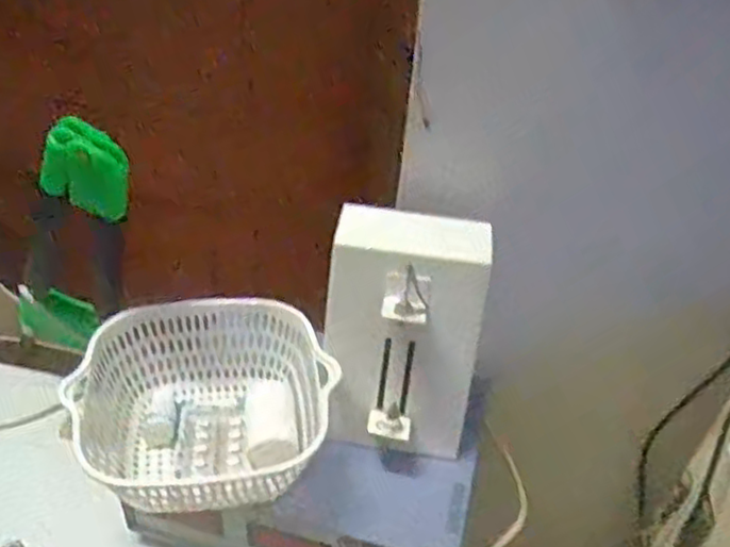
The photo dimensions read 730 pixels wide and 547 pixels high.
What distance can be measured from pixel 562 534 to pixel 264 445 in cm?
46.6

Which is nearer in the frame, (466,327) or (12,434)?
(466,327)

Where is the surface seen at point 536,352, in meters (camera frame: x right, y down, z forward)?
(0.205, 0.095, 0.868)

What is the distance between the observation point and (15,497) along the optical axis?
24.16 inches

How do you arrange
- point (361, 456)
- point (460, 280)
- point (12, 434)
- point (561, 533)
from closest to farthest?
point (460, 280) → point (361, 456) → point (12, 434) → point (561, 533)

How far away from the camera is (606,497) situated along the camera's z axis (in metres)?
0.825

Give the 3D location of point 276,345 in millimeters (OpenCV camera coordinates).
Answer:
(-71, 57, 579)

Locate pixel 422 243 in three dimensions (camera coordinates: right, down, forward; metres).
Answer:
(0.040, -0.021, 0.507)

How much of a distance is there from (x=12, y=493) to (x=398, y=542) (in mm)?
341

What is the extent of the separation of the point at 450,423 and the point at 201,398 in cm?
19.5

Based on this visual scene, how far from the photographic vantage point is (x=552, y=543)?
83.7 cm

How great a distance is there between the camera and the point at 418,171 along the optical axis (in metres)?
0.528

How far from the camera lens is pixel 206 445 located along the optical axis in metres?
0.537

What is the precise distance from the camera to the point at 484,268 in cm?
49.1

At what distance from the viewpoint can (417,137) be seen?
1.709 feet

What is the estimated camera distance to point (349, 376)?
56.2cm

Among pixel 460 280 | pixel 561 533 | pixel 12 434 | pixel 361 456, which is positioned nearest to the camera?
pixel 460 280

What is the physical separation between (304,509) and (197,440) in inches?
3.76

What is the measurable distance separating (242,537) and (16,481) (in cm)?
22.9

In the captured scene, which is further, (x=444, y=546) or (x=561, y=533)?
(x=561, y=533)

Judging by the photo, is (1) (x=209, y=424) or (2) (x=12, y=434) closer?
(1) (x=209, y=424)

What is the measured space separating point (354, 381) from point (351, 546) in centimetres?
11.9

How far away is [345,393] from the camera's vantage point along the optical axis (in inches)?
22.02
